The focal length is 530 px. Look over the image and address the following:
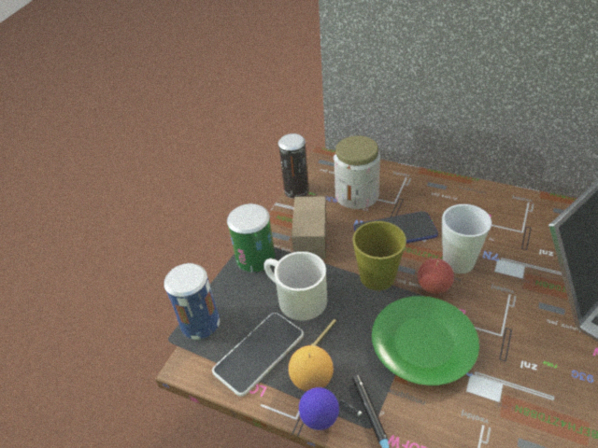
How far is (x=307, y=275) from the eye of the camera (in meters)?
0.94

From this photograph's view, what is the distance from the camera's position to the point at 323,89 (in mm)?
1249

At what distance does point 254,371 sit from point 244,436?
763 mm

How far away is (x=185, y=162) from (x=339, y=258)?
1.60m

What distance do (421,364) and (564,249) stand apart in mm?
274

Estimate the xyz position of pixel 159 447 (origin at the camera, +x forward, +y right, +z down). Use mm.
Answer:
(1485, -388, 622)

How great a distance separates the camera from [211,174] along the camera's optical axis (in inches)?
93.17

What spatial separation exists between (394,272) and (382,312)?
2.87 inches

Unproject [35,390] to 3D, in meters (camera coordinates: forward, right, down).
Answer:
(1.643, -0.809, 0.513)

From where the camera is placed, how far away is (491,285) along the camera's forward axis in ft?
3.04

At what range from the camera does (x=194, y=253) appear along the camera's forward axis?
2.02 metres

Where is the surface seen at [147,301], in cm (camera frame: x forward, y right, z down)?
(186.6, -53.0, 27.2)

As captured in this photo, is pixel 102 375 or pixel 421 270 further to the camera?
pixel 102 375

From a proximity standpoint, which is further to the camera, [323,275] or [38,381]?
[38,381]

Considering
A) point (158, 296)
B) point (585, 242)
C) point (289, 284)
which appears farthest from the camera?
point (158, 296)

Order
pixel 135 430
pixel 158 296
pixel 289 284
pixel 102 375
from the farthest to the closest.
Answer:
pixel 158 296 → pixel 102 375 → pixel 135 430 → pixel 289 284

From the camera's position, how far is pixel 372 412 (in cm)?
75.9

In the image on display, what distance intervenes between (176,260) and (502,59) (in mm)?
1366

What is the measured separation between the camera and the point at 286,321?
89.0cm

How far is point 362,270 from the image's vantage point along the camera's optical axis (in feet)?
2.98

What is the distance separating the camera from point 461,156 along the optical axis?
1218 mm

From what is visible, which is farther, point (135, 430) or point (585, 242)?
point (135, 430)

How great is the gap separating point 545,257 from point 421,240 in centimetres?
21.8
